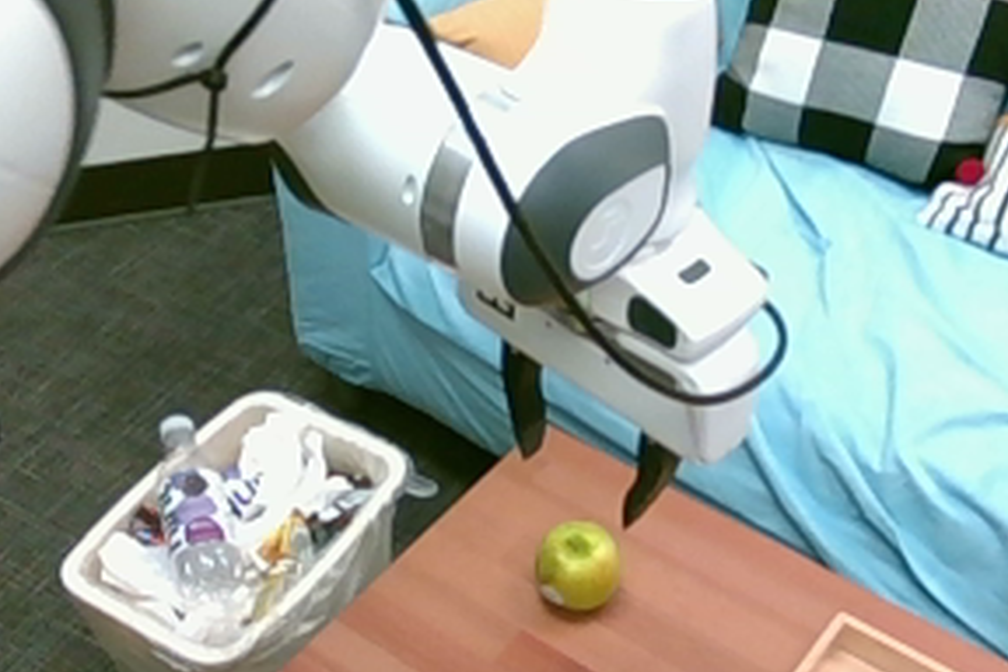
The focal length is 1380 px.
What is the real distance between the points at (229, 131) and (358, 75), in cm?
20.4
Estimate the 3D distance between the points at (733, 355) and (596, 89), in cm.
17.6
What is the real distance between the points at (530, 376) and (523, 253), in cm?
25.1
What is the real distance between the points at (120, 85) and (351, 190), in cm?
23.9
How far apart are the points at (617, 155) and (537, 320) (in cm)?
20.7
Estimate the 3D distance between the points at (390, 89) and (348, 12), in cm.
20.6
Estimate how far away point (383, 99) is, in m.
0.619
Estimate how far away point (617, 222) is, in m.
0.620
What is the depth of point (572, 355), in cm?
78.9
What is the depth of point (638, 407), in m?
0.766
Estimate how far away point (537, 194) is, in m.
0.584
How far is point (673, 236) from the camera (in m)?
0.700
